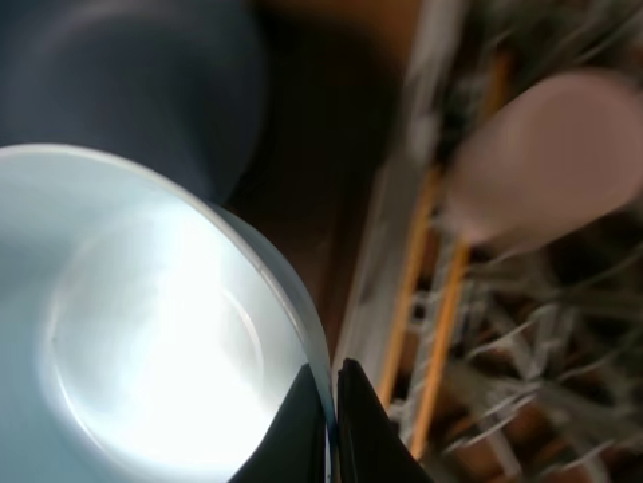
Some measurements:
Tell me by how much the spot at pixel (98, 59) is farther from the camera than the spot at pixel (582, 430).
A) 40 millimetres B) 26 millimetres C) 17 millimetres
A
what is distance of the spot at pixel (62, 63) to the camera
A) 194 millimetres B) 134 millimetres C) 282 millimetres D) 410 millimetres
C
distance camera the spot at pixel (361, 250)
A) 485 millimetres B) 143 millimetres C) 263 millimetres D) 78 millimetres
C
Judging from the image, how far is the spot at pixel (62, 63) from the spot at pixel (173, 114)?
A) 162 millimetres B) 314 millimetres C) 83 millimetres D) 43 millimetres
C
